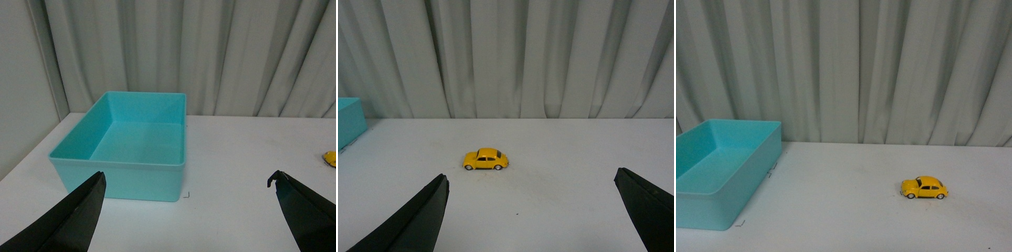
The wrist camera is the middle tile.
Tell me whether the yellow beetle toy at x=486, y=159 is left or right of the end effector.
Left
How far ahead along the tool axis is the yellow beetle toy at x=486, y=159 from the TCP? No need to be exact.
29 cm
